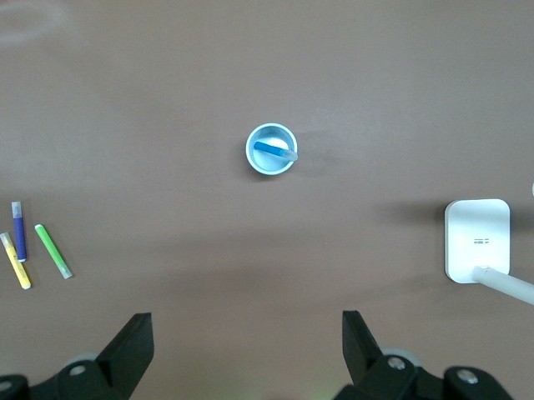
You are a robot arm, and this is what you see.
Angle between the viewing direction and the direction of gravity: 6°
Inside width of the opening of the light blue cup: 3.2 inches
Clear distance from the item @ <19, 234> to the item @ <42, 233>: 1.3 inches
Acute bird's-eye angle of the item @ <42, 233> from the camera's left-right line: 63°
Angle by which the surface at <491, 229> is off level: 1°
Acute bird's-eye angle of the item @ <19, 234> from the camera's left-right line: 87°
